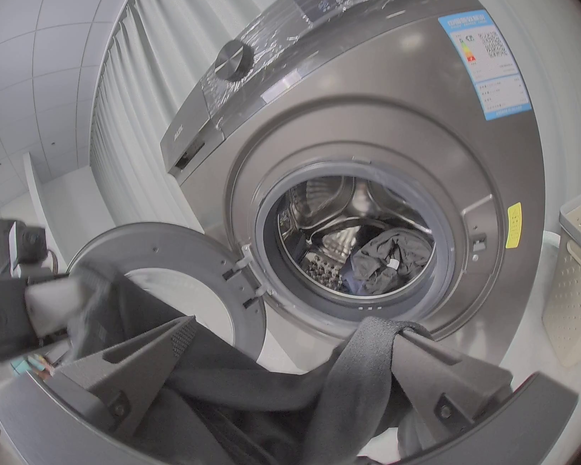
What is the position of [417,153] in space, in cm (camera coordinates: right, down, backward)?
(13.7, -8.4, -16.7)

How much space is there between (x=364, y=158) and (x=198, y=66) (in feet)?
3.563

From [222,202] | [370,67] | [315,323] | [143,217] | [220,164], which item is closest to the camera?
[370,67]

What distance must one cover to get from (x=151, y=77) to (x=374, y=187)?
1.559 metres

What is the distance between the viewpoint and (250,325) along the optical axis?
37.1 centimetres

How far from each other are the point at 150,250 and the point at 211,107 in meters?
0.264

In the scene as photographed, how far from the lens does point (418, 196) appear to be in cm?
18.4

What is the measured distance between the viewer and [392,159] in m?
0.184

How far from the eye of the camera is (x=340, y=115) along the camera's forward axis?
183 mm

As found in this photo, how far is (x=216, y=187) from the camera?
1.056 ft

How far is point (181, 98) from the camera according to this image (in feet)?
2.679

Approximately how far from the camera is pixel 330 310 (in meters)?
0.376

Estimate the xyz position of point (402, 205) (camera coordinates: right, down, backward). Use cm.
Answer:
(30.3, -7.0, -45.5)

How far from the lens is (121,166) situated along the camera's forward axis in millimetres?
1584

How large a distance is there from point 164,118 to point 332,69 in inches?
51.51

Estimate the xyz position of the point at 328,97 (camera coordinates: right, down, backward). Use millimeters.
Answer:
(44, -148, -173)

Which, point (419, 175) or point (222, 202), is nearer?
point (419, 175)

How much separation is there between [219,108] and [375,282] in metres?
0.449

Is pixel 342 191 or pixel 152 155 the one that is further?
pixel 152 155

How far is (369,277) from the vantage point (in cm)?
41.6

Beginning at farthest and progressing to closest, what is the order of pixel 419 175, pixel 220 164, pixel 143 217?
1. pixel 143 217
2. pixel 220 164
3. pixel 419 175

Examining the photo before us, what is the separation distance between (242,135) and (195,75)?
949 mm

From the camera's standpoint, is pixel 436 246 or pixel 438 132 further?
pixel 436 246
